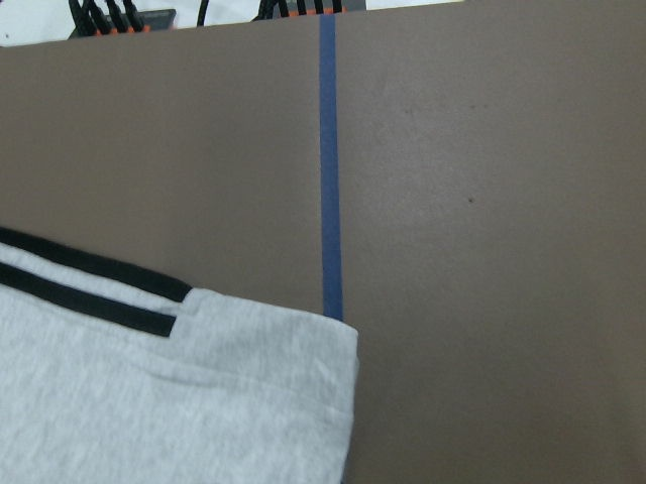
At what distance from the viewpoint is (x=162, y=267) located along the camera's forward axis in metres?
0.255

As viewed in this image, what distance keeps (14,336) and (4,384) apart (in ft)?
0.082

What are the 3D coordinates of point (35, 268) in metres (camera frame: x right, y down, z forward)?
(-0.159, 0.016, 0.257)

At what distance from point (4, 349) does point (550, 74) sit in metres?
0.338

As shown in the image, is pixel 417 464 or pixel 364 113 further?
pixel 364 113

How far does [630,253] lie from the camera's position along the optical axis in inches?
9.22

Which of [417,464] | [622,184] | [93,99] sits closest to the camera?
[417,464]

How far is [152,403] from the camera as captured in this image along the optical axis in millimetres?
230

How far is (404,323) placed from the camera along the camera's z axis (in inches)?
9.17

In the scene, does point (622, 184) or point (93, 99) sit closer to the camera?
point (622, 184)

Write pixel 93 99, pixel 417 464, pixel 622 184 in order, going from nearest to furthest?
pixel 417 464, pixel 622 184, pixel 93 99

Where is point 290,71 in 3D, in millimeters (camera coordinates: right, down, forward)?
(-21, -106, 292)

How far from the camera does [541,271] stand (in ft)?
0.773

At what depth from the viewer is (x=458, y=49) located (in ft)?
0.936

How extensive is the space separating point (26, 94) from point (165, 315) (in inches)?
7.28

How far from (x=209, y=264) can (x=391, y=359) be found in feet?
0.355

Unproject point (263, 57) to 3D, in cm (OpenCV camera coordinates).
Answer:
(-3.8, -11.6, 29.7)

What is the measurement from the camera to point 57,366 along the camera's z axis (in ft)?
0.776

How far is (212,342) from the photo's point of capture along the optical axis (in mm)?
238

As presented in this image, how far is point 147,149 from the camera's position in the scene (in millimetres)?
282

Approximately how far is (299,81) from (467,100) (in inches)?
4.01

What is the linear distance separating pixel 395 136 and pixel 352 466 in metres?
0.175

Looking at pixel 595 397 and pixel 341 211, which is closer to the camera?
pixel 595 397
